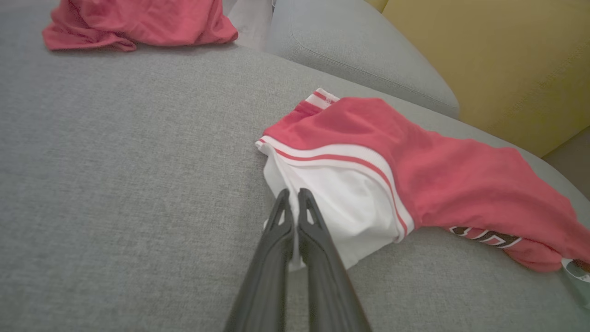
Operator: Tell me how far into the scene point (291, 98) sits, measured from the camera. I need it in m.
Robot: around 0.242 m
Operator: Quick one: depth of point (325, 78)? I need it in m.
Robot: around 0.321 m
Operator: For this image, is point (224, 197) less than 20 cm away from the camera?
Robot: yes
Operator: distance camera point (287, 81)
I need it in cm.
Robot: around 26.9 cm
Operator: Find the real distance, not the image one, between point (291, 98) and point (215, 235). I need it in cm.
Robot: around 16.9 cm
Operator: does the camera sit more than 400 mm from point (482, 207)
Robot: no
